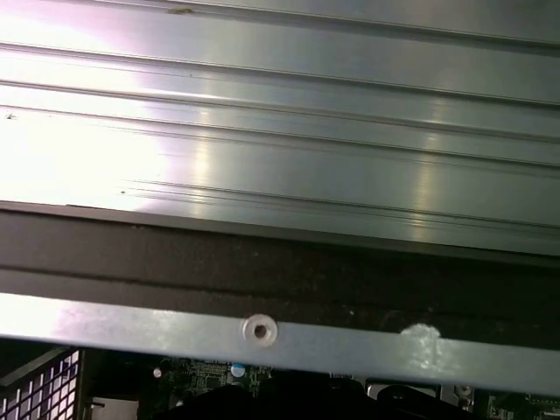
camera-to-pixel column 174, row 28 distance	0.213 m
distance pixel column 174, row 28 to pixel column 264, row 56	0.059 m
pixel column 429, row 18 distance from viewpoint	0.206 m
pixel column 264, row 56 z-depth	0.214 m
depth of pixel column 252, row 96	0.217 m
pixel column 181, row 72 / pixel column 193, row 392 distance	0.193 m
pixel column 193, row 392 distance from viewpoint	0.197 m
